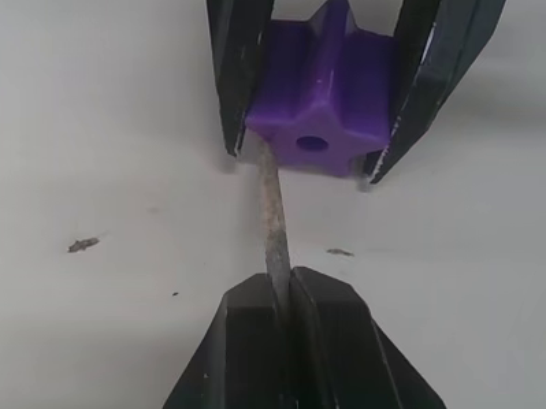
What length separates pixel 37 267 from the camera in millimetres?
118

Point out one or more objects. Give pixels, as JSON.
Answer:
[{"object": "lace", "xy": [271, 225]}]

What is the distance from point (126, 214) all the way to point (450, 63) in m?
0.078

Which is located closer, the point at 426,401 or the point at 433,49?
the point at 426,401

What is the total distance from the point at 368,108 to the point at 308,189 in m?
0.024

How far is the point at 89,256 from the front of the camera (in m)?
0.120

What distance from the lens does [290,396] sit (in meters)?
0.064

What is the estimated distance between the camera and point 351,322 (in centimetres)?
7.3

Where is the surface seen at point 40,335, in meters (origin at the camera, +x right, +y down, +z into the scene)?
(-0.050, 0.028, 0.111)

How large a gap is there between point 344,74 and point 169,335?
0.225ft

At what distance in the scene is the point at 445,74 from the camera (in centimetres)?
11.4

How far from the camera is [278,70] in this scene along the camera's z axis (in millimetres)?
125

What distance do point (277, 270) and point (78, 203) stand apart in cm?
5.4

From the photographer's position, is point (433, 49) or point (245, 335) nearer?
point (245, 335)

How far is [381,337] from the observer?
2.81 inches

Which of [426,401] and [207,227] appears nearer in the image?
[426,401]

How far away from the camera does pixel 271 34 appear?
0.129 m

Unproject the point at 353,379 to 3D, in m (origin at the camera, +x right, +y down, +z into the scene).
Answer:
(0.010, 0.021, 0.065)
